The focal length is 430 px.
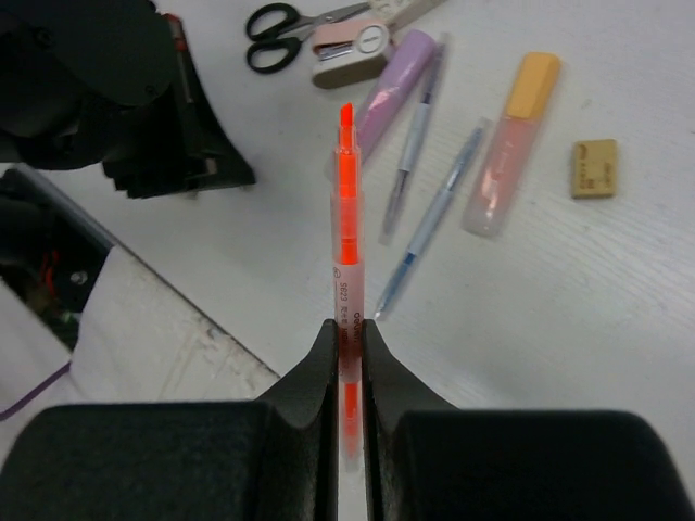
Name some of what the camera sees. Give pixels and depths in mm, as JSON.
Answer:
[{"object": "orange marker", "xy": [346, 216], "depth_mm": 123}, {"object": "orange cap", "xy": [533, 87], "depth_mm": 258}, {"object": "small pink stapler", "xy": [350, 41], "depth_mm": 303}, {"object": "purple marker", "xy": [394, 89], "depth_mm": 294}, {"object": "tan eraser", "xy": [594, 168], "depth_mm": 245}]

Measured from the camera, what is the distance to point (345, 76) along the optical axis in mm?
314

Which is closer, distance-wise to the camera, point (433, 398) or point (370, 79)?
point (433, 398)

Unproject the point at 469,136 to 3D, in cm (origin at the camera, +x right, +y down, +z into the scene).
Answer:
(7.6, -8.8, 28.6)

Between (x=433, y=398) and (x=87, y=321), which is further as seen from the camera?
(x=87, y=321)

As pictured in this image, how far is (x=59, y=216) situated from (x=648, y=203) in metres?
0.504

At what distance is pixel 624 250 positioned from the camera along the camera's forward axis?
0.246 metres

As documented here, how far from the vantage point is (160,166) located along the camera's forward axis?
256 millimetres

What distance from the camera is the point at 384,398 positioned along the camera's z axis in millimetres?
80

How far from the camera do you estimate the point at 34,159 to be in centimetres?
20.0

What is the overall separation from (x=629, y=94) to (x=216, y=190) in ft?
1.009

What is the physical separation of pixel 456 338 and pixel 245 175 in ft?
0.640

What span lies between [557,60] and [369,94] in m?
0.122

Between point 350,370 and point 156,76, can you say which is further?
point 156,76

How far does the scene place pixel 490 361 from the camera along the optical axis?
0.884ft

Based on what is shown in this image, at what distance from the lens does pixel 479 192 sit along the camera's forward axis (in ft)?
0.903

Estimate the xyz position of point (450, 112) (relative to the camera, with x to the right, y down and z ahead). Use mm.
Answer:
(65, -107, 293)

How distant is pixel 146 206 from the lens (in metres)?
0.398
